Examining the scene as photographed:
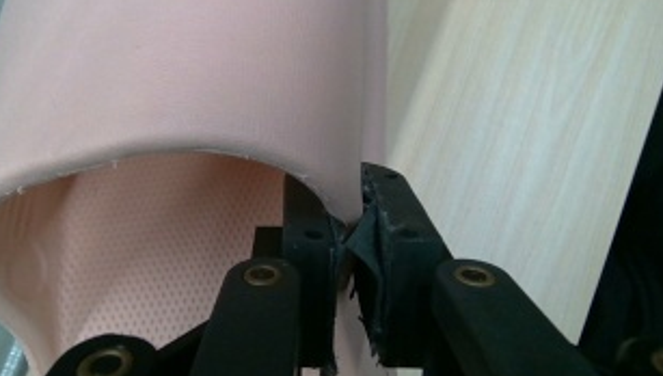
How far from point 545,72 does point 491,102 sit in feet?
0.153

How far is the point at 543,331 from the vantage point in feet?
0.206

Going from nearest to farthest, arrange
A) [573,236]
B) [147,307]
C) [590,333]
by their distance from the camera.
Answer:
1. [147,307]
2. [573,236]
3. [590,333]

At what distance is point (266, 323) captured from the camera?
0.063 m

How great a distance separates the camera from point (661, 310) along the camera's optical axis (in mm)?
383

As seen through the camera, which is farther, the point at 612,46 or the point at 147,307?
the point at 612,46

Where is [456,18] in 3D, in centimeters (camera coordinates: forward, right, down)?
(37.6, 9.9, -13.5)

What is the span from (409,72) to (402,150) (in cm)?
6.3

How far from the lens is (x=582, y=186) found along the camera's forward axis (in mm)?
355

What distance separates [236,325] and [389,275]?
2.9cm

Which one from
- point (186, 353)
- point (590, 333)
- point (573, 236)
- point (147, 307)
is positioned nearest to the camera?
point (186, 353)

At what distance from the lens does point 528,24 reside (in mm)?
372

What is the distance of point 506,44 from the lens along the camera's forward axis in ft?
1.216

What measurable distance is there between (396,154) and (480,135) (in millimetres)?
65

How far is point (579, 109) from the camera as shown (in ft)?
1.187

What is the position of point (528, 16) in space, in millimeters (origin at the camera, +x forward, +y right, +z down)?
(373, 153, -134)

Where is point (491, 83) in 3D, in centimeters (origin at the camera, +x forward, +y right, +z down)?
(36.8, 12.2, -8.1)

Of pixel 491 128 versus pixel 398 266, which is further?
pixel 491 128

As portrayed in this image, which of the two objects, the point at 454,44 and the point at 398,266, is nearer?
the point at 398,266

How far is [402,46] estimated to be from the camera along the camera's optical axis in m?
0.376

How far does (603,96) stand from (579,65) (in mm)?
29

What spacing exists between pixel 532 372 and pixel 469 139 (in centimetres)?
32.5

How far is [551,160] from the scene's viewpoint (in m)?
0.359
